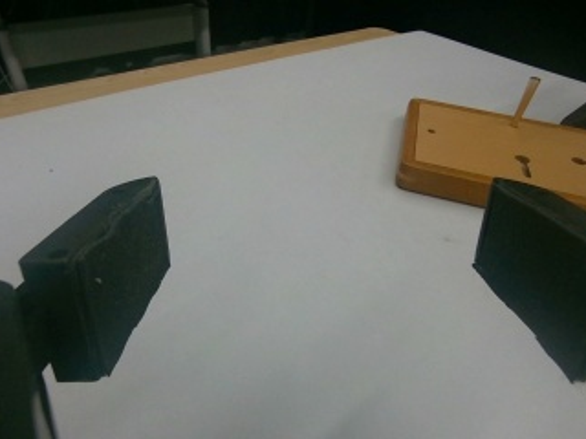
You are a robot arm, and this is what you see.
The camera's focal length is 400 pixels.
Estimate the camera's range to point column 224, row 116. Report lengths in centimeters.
Somewhere near 34.9 centimeters.
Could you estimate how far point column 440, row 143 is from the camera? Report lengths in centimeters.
29.7 centimeters or so.
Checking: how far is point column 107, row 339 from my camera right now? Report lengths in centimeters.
About 7.2 centimeters.
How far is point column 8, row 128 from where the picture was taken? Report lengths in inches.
About 12.0 inches from the camera.
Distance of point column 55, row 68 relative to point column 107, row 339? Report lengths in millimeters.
Roughly 1812 millimeters.
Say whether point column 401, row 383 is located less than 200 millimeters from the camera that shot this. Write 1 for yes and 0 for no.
1
